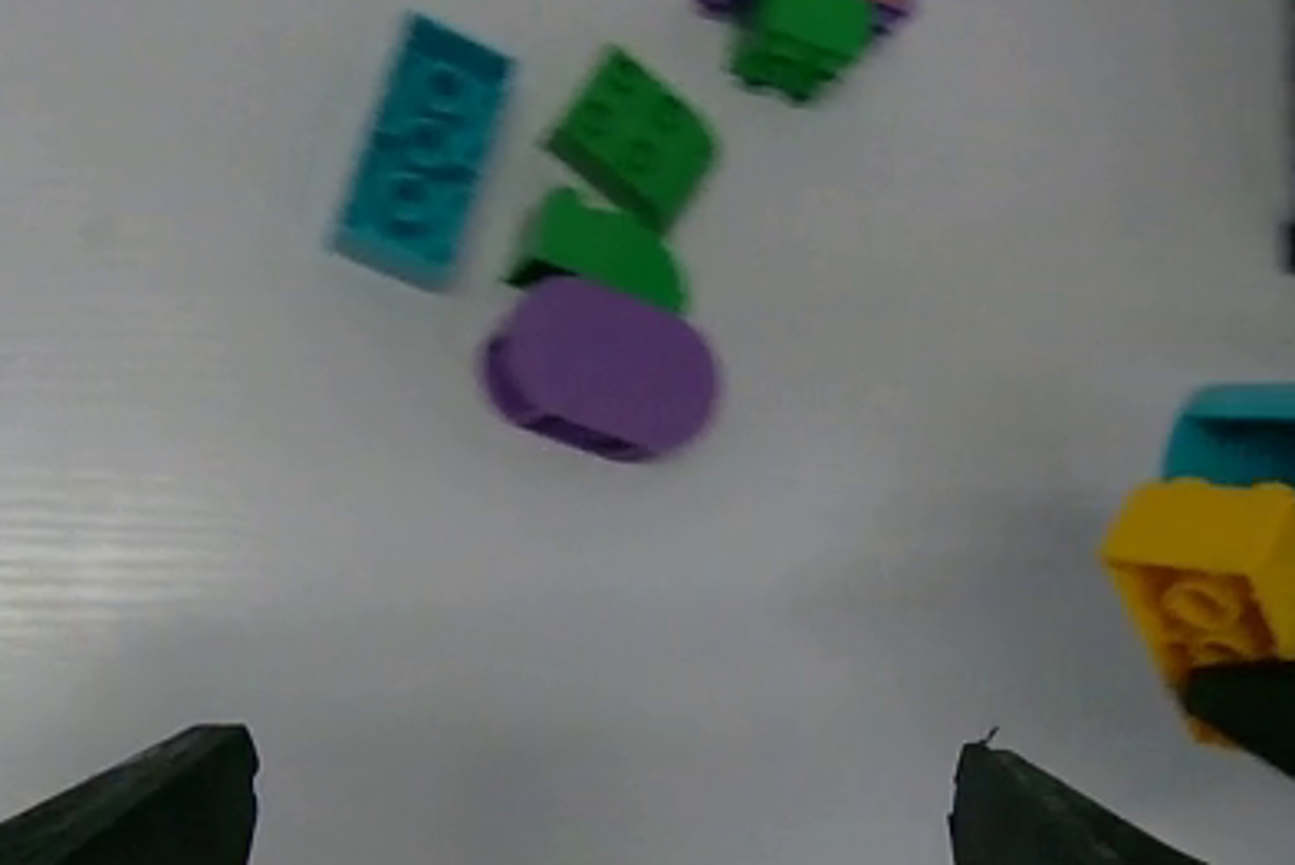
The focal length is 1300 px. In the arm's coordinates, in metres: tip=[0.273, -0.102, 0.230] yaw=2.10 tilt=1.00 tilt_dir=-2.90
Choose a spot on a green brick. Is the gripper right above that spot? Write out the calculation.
Green brick: pixel (629, 133)
Where the gripper would land: (306, 720)
Error right in the picture ≈ 0.081 m
Error up in the picture ≈ 0.166 m
Picture right, in the arm's axes = (cos(yaw), sin(yaw)) = (cos(2.10), sin(2.10)) = (-0.505, 0.863)
Picture up, in the arm's axes = (-sin(yaw), cos(yaw)) = (-0.863, -0.505)
Move = error right × picture right + error up × picture up = 0.081 × (-0.505, 0.863) + 0.166 × (-0.863, -0.505) = (-0.184, -0.014) m
New position = tip + move = (0.273, -0.102) + (-0.184, -0.014) = (0.089, -0.116) m
Distance to move = √((-0.184)² + (-0.014)²) = 0.185 m
Lined up (within 0.02 m)? 0.185 ≥ 0.02, so no
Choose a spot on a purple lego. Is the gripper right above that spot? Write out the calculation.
Purple lego: pixel (606, 376)
Where the gripper would land: (306, 720)
Error right in the picture ≈ 0.072 m
Error up in the picture ≈ 0.093 m
Picture right, in the arm's axes = (cos(yaw), sin(yaw)) = (cos(2.10), sin(2.10)) = (-0.505, 0.863)
Picture up, in the arm's axes = (-sin(yaw), cos(yaw)) = (-0.863, -0.505)
Move = error right × picture right + error up × picture up = 0.072 × (-0.505, 0.863) + 0.093 × (-0.863, -0.505) = (-0.117, 0.015) m
New position = tip + move = (0.273, -0.102) + (-0.117, 0.015) = (0.156, -0.087) m
Distance to move = √((-0.117)² + 0.015²) = 0.118 m
Lined up (within 0.02 m)? 0.118 ≥ 0.02, so no
